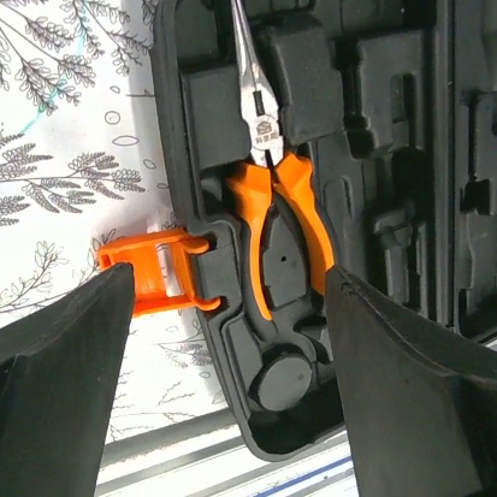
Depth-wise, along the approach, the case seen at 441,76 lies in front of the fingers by 0.120 meters.
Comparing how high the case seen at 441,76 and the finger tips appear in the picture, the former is higher.
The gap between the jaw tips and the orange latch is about 0.073 meters.
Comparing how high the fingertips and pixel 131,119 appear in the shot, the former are lower.
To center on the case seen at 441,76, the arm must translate right.
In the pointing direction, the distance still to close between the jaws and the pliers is 0.071 meters.
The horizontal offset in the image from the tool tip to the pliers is 0.021 meters right.
